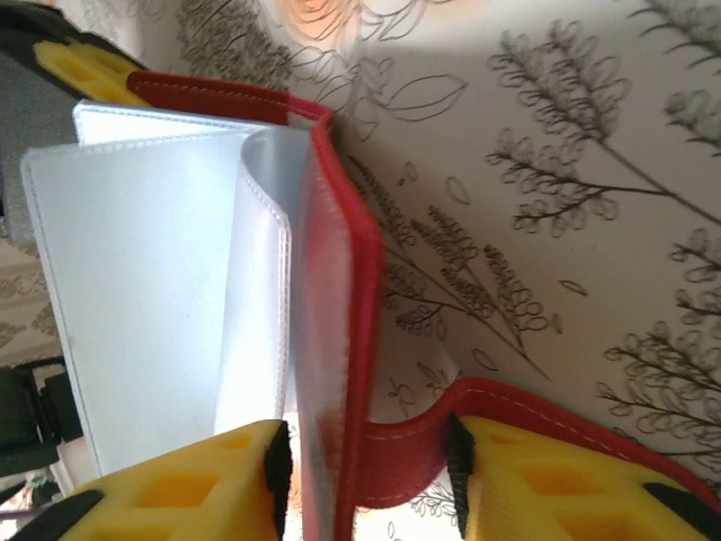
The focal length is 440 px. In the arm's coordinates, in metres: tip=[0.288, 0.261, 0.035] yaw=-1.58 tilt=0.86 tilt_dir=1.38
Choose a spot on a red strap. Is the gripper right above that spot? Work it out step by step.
Red strap: at (403, 453)
Spot straight below the gripper: (381, 430)
Offset right in the picture ≈ 0.004 m
Offset up in the picture ≈ -0.005 m
Picture right, in the arm's axes = (cos(yaw), sin(yaw)) = (cos(-1.58), sin(-1.58)) = (-0.009, -1.000)
Picture up, in the arm's axes = (-sin(yaw), cos(yaw)) = (1.000, -0.009)
Move = offset right · picture right + offset up · picture up = 0.004 · (-0.009, -1.000) + (-0.005) · (1.000, -0.009) = (-0.005, -0.004) m
Goal = tip + move = (0.288, 0.261) + (-0.005, -0.004) = (0.283, 0.257) m
Length of the move = √((-0.005)² + (-0.004)²) = 0.006 m
Lined up (within 0.02 m)? 0.006 < 0.02, so yes
